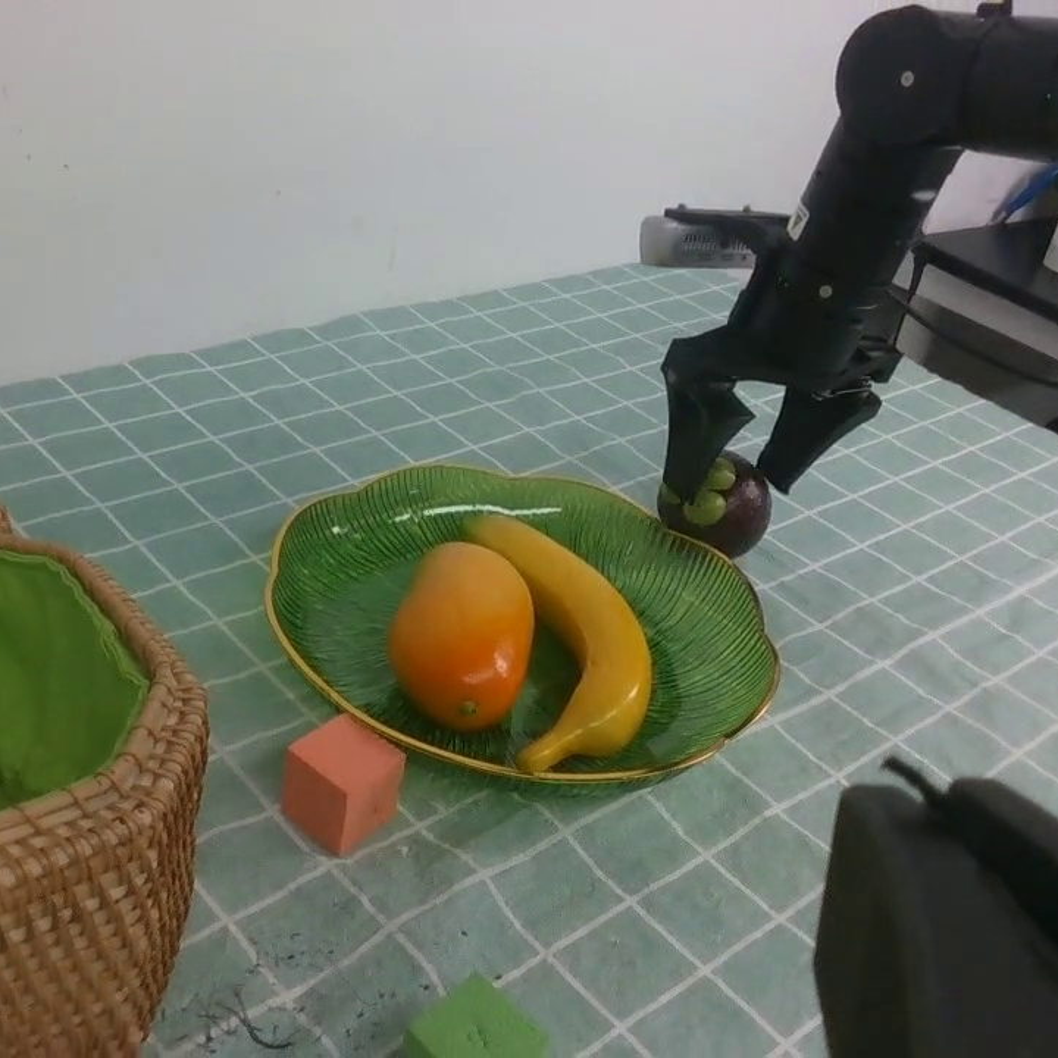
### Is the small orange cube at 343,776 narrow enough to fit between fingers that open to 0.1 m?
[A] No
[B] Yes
B

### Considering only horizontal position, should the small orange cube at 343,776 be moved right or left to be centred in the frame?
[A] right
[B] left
A

